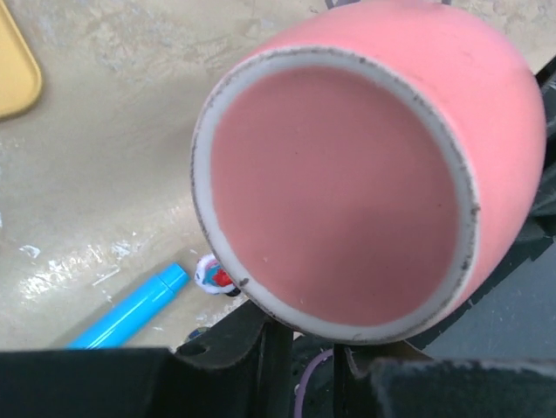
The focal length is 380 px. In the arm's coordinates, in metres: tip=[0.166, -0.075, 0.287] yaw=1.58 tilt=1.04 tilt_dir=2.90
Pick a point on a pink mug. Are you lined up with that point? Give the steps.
Pink mug: at (367, 159)
Spot straight below the gripper: (313, 274)
Offset right in the image ~ -0.020 m (measured in the arm's xy plane; from this camera angle, the point appears right of the landing spot)
Offset up in the image ~ 0.023 m
Image right, in the arm's axes = (cos(yaw), sin(yaw)) = (cos(1.58), sin(1.58)) = (-0.009, 1.000)
Image up, in the arm's axes = (-sin(yaw), cos(yaw)) = (-1.000, -0.009)
Move = offset right * image right + offset up * image up = -0.020 * (-0.009, 1.000) + 0.023 * (-1.000, -0.009) = (-0.023, -0.020) m
Goal = tip + move = (0.166, -0.075) + (-0.023, -0.020) = (0.143, -0.095) m
Length of the move = sqrt((-0.023)**2 + (-0.020)**2) = 0.030 m
Lined up (within 0.02 m)? 0.030 >= 0.02, so no
